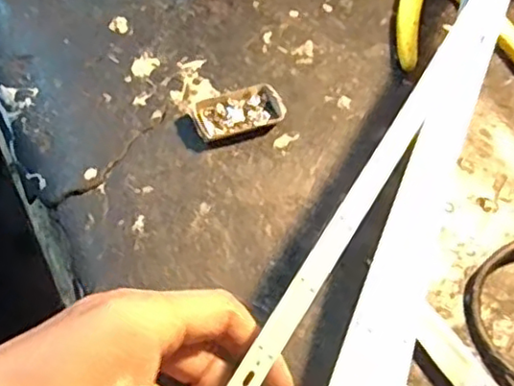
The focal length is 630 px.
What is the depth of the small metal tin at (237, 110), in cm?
36.0
